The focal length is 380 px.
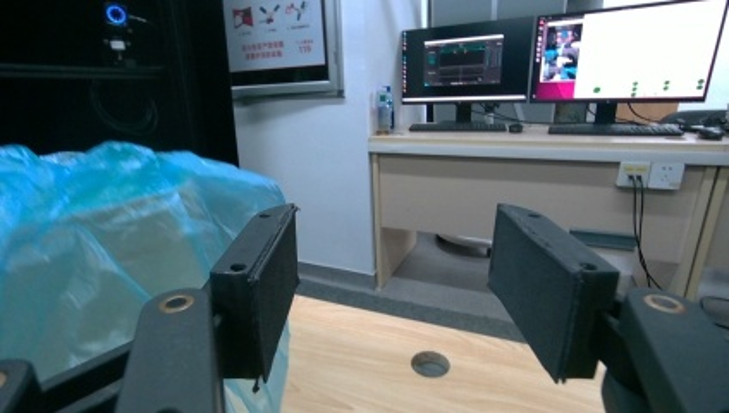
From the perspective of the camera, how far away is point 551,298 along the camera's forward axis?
2.94 inches

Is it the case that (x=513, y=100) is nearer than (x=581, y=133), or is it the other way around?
(x=581, y=133)

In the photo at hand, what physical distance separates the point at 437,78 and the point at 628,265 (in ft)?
4.326

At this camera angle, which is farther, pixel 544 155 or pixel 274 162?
pixel 274 162

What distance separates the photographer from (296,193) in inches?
72.42

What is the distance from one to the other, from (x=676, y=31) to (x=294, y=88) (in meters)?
1.451

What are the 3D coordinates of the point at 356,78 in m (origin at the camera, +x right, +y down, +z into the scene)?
(-0.027, -0.523, 1.529)

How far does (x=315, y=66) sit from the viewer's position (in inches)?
61.57

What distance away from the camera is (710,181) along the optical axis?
114.3 centimetres

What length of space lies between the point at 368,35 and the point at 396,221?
790 millimetres

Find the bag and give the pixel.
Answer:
[104, 250]

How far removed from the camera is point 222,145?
1593mm

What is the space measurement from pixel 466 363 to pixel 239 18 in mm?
1680

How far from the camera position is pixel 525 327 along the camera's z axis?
8.5 cm

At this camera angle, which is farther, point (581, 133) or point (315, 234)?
point (315, 234)

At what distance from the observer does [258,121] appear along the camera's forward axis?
1805mm

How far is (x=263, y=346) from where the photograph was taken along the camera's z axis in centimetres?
7.4

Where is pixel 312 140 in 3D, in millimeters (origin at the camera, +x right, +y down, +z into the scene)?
(-234, -300, 1705)
